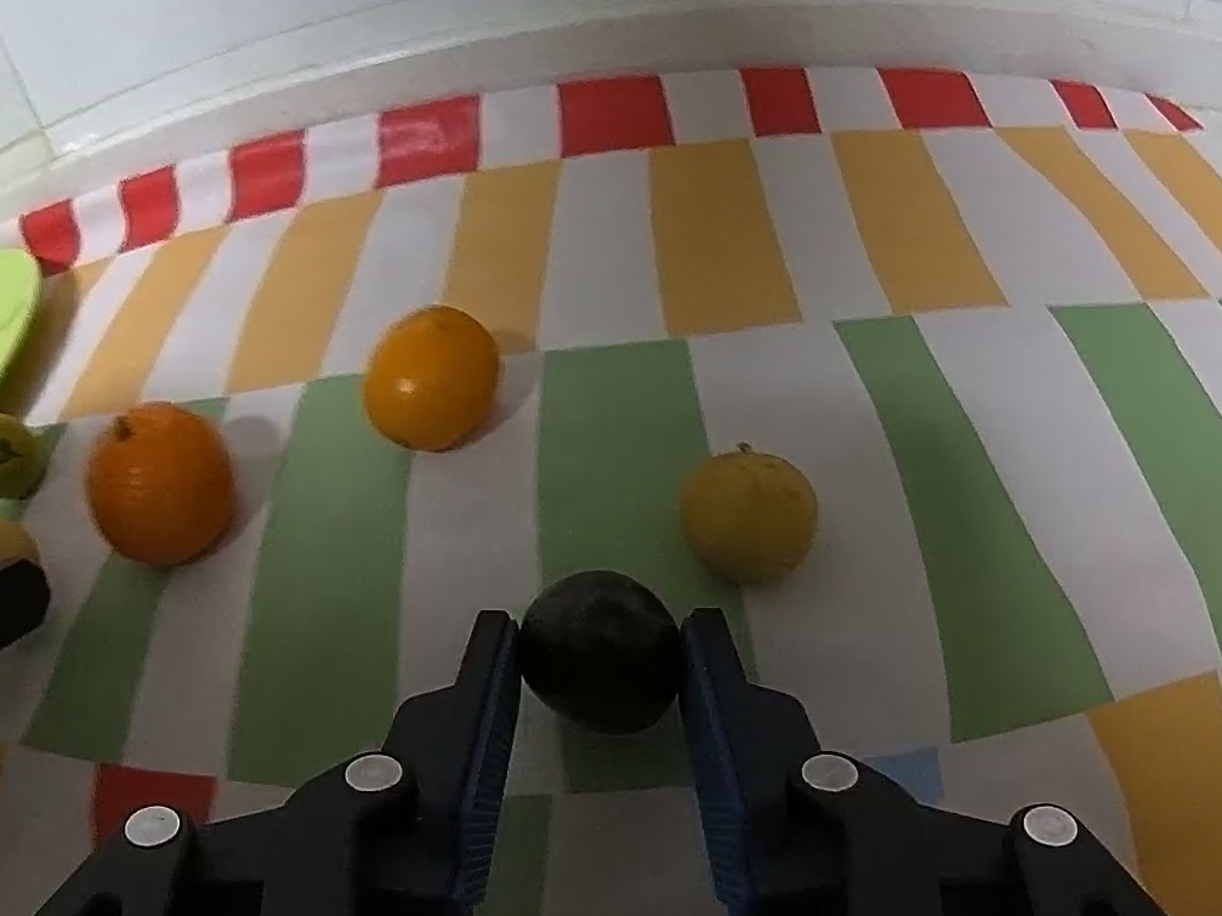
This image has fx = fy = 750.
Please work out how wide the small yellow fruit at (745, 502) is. 2.6 centimeters
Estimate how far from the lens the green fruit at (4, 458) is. 17.6 centimeters
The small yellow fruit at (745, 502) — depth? 13.4 centimeters
